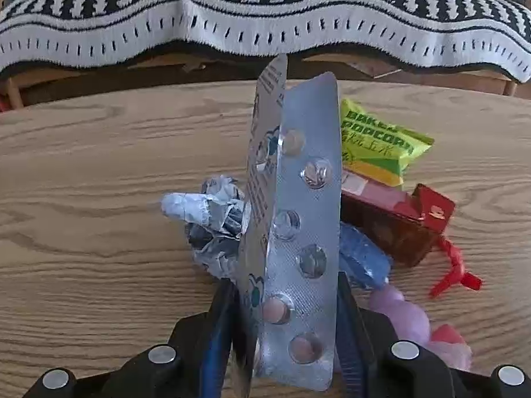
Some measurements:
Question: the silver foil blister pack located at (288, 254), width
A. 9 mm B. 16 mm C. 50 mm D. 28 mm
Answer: D

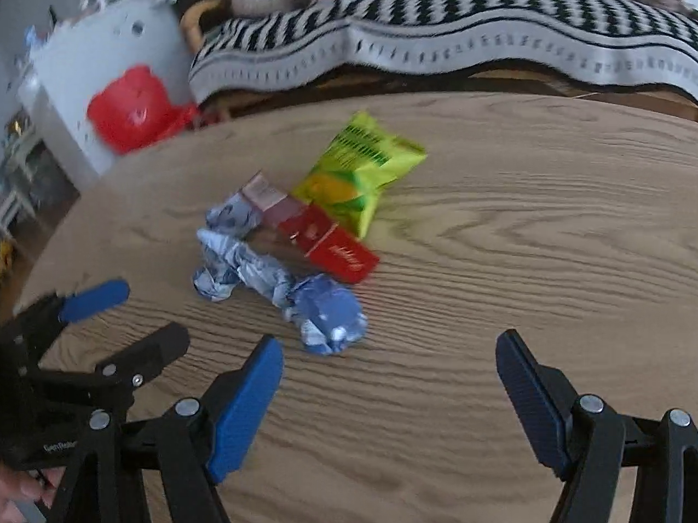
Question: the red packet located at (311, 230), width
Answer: 23 mm

